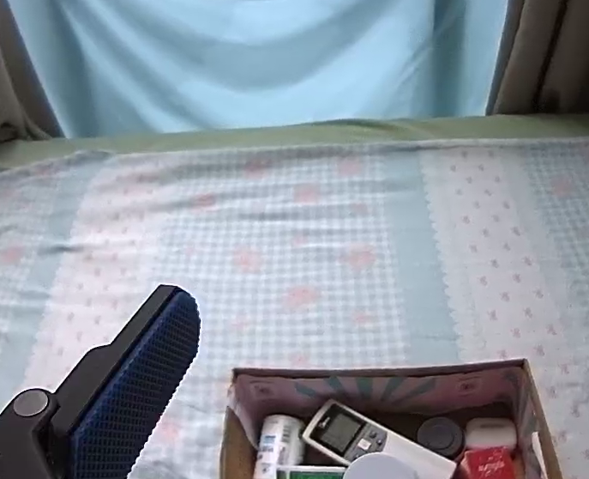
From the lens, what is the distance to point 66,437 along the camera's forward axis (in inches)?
3.20

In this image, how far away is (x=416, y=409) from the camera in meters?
0.569

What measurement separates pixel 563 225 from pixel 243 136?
0.602 metres

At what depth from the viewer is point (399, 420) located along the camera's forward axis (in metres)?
0.576

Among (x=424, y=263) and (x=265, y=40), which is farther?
(x=265, y=40)

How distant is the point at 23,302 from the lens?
2.568ft

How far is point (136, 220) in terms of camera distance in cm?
88.1

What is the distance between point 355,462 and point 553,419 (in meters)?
0.250

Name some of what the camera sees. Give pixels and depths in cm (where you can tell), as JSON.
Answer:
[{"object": "white remote", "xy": [376, 443]}, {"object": "small white case", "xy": [492, 433], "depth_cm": 54.2}, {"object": "shallow cardboard box", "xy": [535, 424], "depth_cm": 47.5}, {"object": "white bottle", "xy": [273, 456], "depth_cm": 53.1}, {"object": "bed", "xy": [338, 235], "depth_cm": 80.2}]

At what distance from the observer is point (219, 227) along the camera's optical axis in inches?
33.39

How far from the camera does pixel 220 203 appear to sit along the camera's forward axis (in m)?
0.885

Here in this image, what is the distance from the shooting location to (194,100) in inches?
46.12

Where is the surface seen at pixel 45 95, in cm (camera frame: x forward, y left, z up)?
(112.7, 60.6, 30.4)

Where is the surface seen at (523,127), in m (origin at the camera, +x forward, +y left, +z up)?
(0.904, -0.422, 0.204)

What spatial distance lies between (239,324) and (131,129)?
70.9cm

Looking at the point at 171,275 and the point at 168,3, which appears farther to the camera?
the point at 168,3

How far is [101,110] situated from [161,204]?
0.447m

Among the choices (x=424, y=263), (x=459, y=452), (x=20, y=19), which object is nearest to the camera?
(x=459, y=452)
